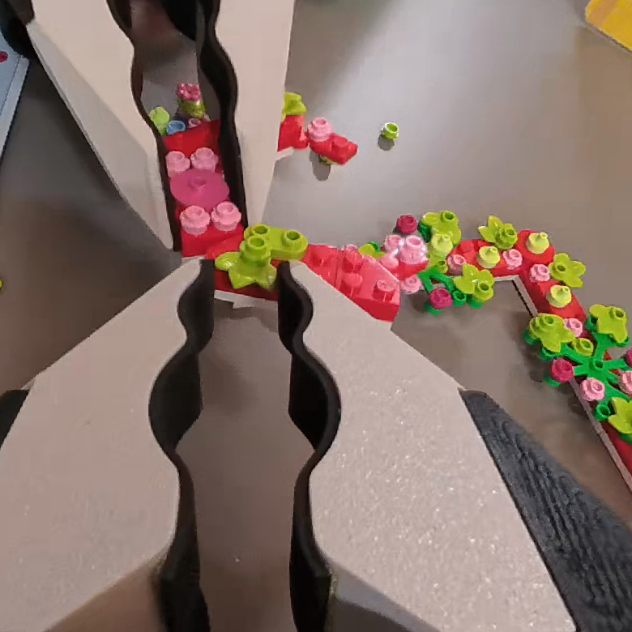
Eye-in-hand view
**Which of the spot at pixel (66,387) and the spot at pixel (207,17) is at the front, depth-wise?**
The spot at pixel (66,387).

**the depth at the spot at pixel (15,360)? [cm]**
About 18.0cm.

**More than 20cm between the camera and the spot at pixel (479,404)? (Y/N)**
N.

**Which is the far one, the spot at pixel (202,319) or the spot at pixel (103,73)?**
The spot at pixel (103,73).

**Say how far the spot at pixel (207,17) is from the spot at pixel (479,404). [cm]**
About 13.3cm.

